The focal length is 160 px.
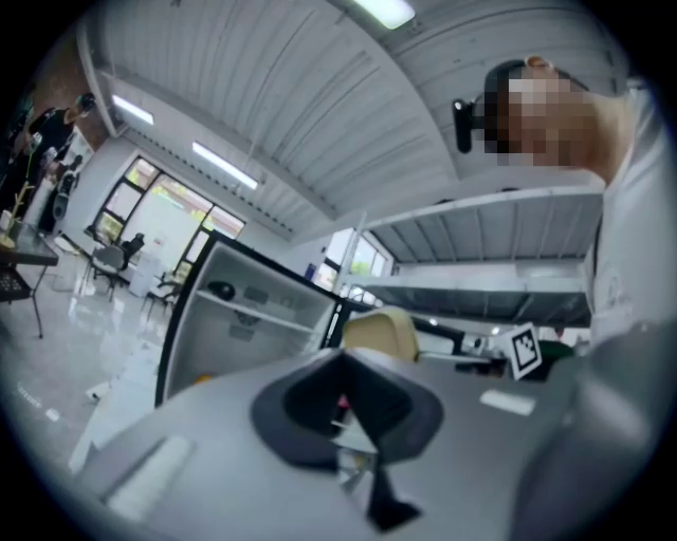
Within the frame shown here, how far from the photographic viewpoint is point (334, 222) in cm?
278.0

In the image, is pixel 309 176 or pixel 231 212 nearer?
pixel 309 176

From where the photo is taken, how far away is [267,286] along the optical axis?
56.9 cm

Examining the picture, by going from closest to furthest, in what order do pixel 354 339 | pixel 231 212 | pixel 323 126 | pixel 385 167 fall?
pixel 354 339, pixel 323 126, pixel 385 167, pixel 231 212

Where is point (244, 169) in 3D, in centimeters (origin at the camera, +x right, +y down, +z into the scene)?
(-157.5, -166.4, 216.2)

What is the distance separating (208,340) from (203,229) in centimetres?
387.4

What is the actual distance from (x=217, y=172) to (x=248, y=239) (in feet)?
5.54

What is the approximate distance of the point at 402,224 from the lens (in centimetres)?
100.8

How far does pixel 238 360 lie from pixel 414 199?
2066 millimetres

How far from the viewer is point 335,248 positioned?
4.67 m

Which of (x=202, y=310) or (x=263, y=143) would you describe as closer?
(x=202, y=310)

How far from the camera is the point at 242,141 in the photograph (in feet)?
5.59

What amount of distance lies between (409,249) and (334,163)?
1516mm

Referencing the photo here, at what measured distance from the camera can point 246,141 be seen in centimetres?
174.1

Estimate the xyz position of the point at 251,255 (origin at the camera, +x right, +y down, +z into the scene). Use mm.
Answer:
(-213, -35, 354)

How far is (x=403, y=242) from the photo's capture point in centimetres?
116.3

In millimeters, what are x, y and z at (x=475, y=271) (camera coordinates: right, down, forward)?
(1014, 10, 987)

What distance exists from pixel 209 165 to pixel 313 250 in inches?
133.62

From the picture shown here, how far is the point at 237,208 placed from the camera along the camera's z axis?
3.36m

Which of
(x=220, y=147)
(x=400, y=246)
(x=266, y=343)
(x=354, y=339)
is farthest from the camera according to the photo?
(x=220, y=147)

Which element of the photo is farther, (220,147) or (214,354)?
(220,147)

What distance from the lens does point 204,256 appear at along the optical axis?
286mm

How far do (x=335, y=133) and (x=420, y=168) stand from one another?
1.02 m
